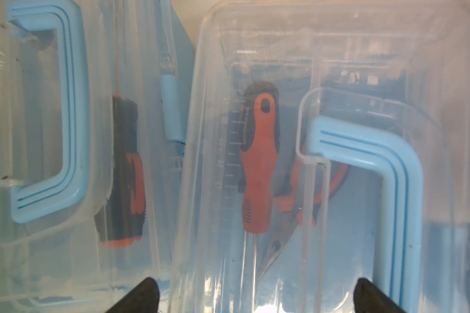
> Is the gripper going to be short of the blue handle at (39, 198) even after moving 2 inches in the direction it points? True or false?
False.
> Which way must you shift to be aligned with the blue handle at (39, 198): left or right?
Left, no doubt.
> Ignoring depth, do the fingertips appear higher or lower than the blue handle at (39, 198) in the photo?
The fingertips are lower in the photo.
